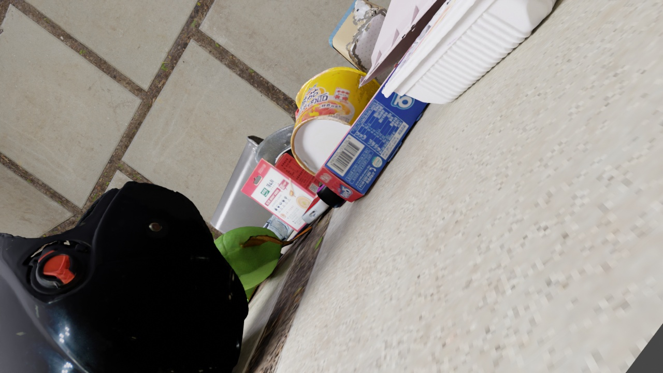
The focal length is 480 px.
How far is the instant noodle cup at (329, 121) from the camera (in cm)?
67.3
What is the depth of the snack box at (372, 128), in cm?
54.3
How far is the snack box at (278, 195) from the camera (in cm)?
81.2
